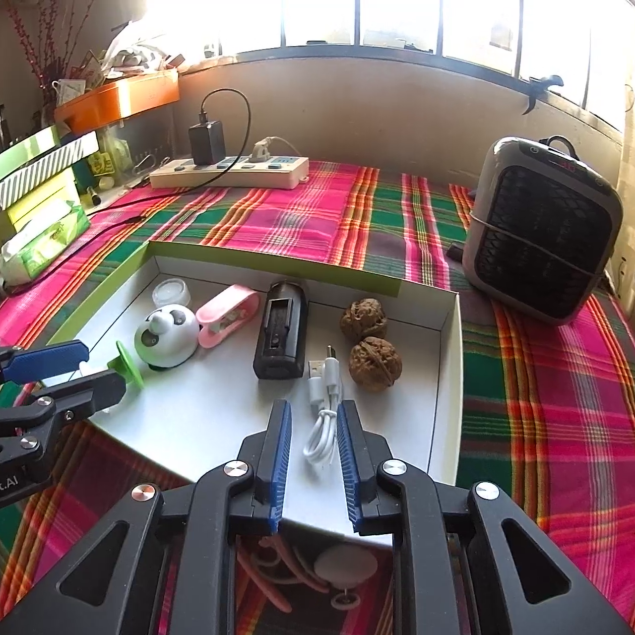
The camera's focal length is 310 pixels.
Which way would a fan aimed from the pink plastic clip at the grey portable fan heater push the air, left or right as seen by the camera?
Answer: right
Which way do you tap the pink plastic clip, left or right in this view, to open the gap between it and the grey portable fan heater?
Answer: left
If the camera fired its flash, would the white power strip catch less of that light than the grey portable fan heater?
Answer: yes
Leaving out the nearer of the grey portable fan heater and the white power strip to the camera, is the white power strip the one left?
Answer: yes
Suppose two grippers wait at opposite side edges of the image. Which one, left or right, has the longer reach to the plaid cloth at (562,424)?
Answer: left
